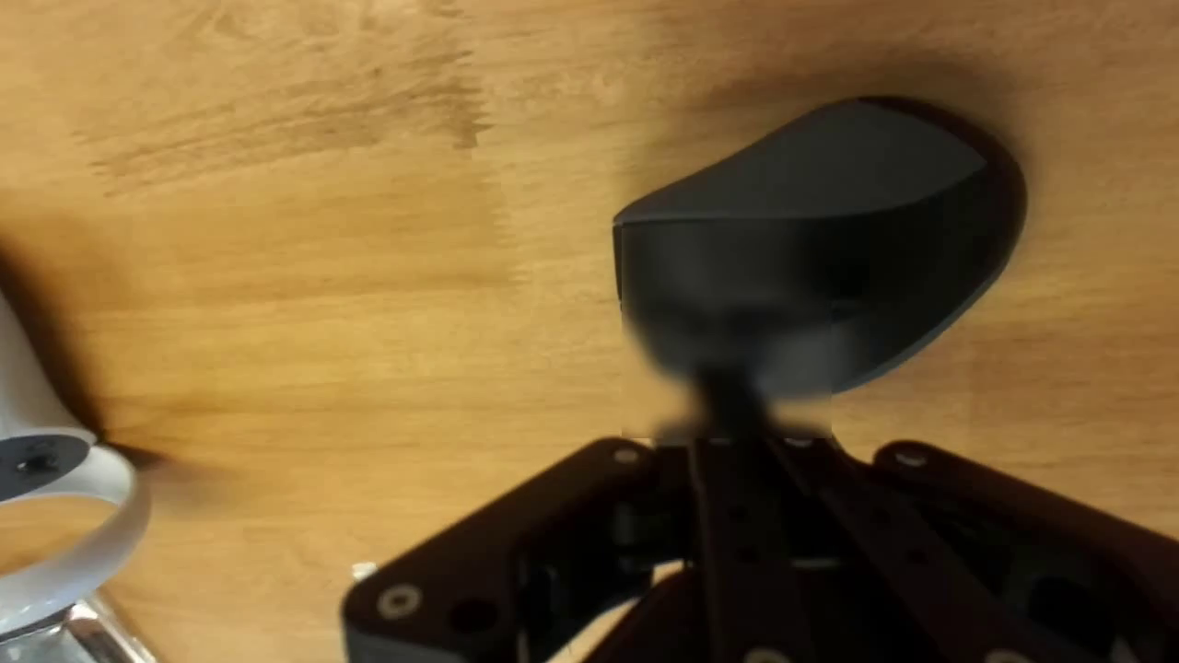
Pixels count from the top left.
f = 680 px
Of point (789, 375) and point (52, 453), point (52, 453) is lower.
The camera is 19 cm above the tabletop.
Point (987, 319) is 0 cm above the tabletop.
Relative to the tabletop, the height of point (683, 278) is 4 cm.
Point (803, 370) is 4 cm above the tabletop.
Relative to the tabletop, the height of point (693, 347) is 4 cm.
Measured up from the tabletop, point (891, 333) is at 4 cm.
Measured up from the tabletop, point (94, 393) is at 0 cm.
